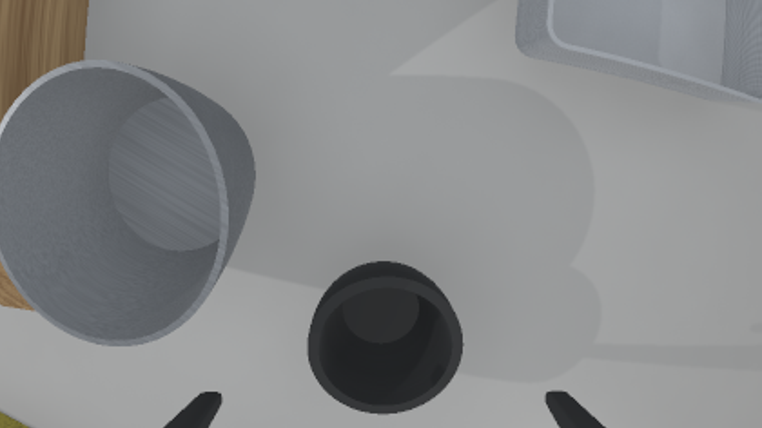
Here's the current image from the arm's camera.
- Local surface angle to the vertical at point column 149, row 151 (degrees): 90°
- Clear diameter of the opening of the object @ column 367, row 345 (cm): 4.4 centimeters
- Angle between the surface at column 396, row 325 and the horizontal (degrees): 1°
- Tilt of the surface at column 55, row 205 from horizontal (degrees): 84°
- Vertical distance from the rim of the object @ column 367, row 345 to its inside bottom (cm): 3.4 centimeters
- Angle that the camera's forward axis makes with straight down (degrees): 12°
